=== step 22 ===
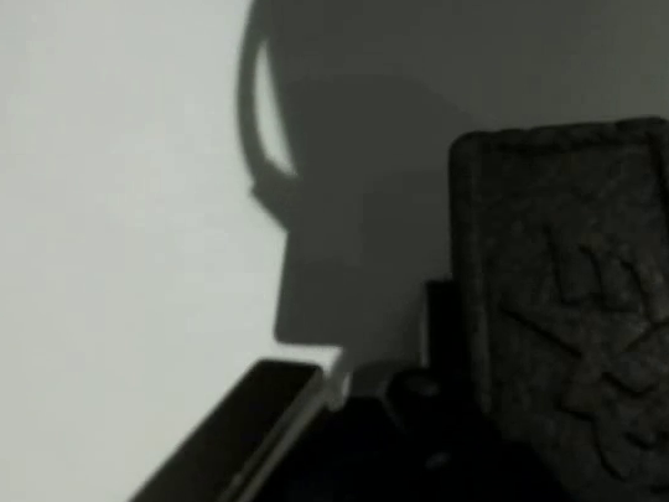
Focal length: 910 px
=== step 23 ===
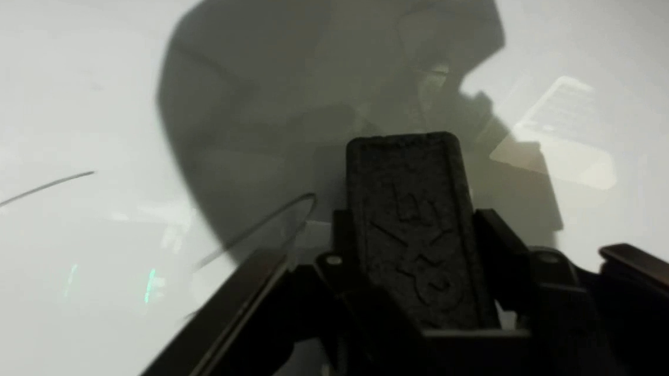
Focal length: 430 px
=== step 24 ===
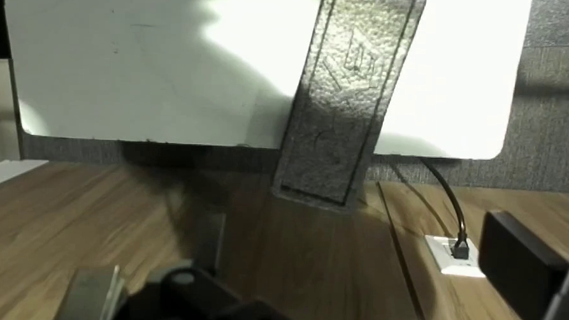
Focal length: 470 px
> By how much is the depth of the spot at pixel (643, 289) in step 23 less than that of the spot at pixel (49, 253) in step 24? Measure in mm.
663 millimeters
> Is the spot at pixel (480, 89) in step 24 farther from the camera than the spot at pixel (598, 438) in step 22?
Yes
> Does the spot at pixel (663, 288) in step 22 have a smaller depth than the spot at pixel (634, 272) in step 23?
No
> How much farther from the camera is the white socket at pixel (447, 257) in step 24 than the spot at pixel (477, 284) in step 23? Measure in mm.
660 millimeters
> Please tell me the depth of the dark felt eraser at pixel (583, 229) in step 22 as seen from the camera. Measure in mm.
160 millimeters
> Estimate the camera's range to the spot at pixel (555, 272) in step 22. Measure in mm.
157 millimeters
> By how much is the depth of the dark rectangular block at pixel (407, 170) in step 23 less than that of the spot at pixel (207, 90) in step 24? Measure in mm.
122 millimeters
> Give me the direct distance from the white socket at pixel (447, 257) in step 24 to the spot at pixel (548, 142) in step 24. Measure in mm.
521 millimeters
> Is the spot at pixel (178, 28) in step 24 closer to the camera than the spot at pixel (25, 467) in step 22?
No
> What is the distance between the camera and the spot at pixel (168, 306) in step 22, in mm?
237 millimeters
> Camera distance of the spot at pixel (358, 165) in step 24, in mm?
274 millimeters
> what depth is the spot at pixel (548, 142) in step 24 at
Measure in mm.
1127 millimeters
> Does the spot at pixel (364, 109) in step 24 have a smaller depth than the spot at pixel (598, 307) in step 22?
No
